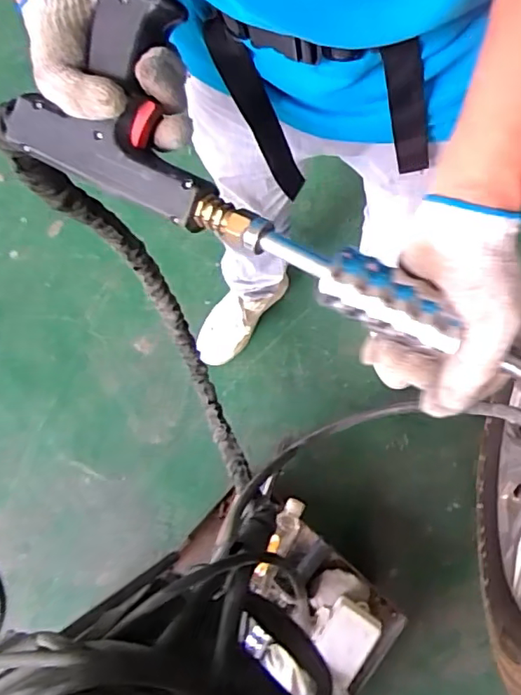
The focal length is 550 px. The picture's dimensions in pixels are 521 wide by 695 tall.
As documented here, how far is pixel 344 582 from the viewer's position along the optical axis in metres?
1.006

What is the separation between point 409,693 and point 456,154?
103.0 centimetres

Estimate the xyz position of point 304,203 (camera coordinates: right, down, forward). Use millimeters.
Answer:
(109, -342, 1260)

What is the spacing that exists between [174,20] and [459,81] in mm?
231

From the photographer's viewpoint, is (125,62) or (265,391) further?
(265,391)

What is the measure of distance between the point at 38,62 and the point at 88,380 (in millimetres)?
1006

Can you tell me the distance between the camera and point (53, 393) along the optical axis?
128.7 centimetres

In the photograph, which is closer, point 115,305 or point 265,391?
point 265,391

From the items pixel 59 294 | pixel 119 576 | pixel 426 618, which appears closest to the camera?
pixel 426 618

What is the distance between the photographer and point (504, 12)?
0.993 ft

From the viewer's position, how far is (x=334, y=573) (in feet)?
3.320

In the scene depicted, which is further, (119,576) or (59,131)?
(119,576)

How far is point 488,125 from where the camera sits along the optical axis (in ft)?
1.021

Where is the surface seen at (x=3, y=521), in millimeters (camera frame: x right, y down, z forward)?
(-482, 331, 1215)

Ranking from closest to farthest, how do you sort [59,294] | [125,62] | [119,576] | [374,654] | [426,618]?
[125,62] → [374,654] → [426,618] → [119,576] → [59,294]

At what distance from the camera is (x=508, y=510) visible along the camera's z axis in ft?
3.127

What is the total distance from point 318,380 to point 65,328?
0.594 metres

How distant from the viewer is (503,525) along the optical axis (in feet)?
3.117

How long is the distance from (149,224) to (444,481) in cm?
87.5

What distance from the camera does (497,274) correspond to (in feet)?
1.002

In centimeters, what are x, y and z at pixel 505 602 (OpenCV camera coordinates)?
(39.7, 40.7, 85.4)

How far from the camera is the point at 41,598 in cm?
116.8

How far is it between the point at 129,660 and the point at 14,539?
784mm
